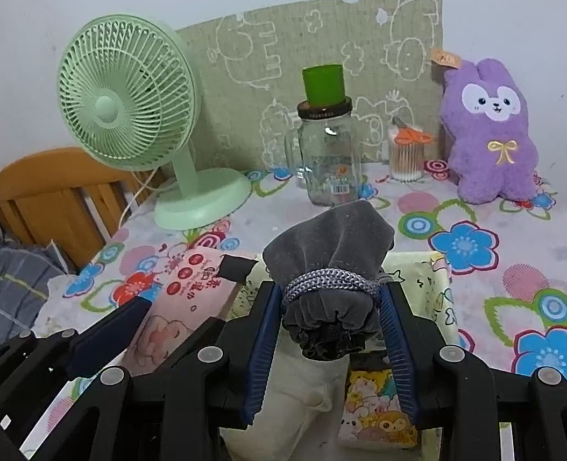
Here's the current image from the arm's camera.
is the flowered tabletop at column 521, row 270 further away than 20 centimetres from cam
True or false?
True.
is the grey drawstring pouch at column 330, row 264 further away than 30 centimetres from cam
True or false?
False.
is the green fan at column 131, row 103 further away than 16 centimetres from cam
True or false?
True.
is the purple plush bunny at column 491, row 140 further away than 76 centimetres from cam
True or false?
False.
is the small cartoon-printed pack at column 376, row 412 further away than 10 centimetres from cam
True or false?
True.
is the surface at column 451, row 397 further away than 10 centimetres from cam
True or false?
False.
